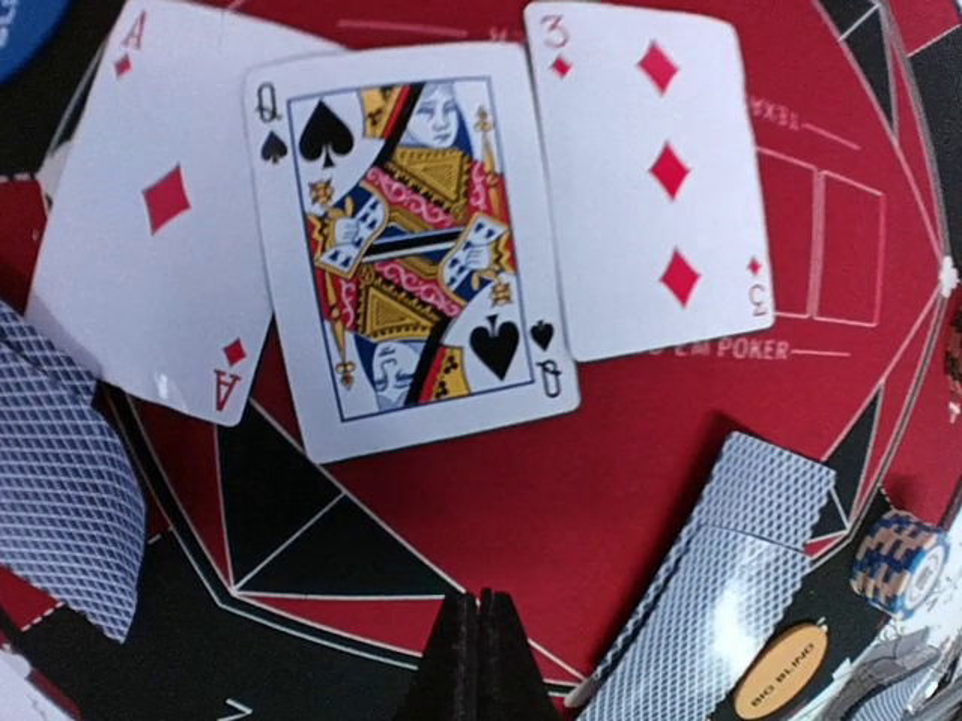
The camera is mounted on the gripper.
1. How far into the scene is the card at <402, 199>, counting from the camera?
Somewhere near 10.2 centimeters.
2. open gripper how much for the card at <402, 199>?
6.1 centimeters or so.
